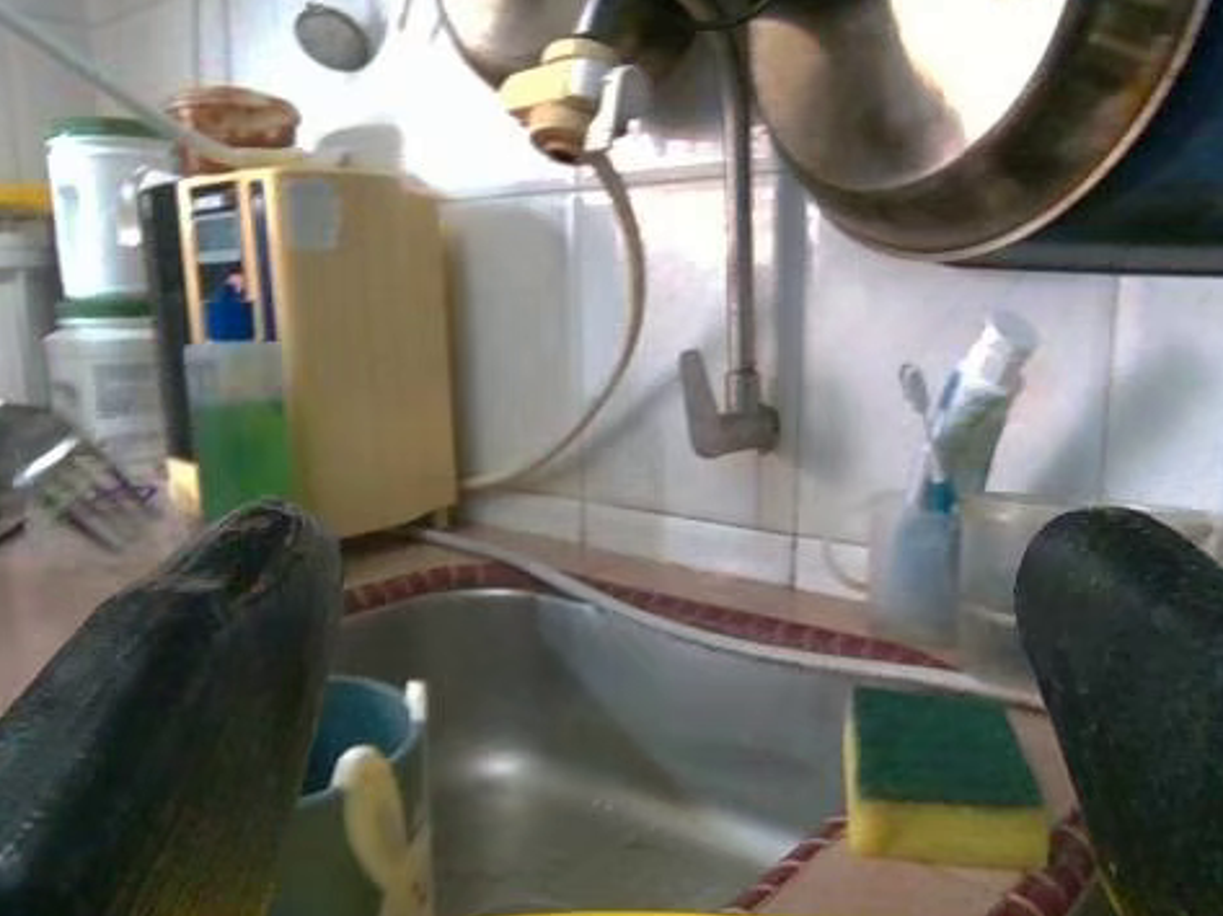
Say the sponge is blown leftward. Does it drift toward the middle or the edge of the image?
The middle

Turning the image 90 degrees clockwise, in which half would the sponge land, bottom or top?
Bottom

